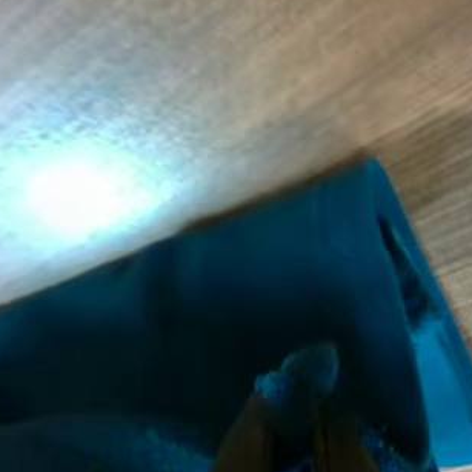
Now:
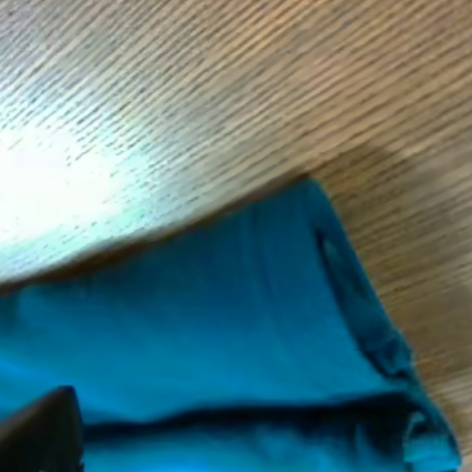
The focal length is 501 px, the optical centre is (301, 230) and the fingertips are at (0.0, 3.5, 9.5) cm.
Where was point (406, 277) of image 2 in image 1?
[459, 260]
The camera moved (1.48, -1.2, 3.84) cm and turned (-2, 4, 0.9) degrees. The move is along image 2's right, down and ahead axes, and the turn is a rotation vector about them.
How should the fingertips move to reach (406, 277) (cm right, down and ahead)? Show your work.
Same point in image 1: (459, 260)
Lens distortion: small
Without the rotation = (459, 260) rotated by (2, -4, -0.9) degrees = (421, 240)
Parallax in y = 240 - 277 = -37 px
Pixels from centre = 240 - 230 = 10 px
Depth = (focal length * move down - pixels from centre * move ahead) / parallax = (501 * (-1.2) - 10 * 3.84) / (-37) = (-601.2 - 38.4) / (-37) = -639.6 / (-37) = 17.3 cm
Right of the camera = (x - centre x) * depth / focal length = (406 - 301) * 17.3 / 501 = 3.6 cm
Down from the camera = (y - centre y) * depth / focal length = (277 - 230) * 17.3 / 501 = 1.6 cm
Offset = (right, down, depth) - fingertips = (3.6, 1.6, 17.3) - (0.0, 3.5, 9.5) = (3.6, -1.9, 7.8) cm
Between the fingers? no
